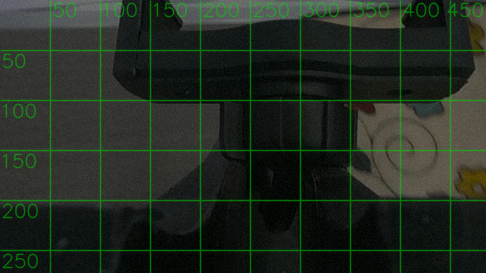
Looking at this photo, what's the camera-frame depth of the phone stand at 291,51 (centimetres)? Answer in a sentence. The camera is 8.1 centimeters from the phone stand at 291,51.
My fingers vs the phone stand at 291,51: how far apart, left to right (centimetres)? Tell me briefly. Should be 0.5 centimeters right.
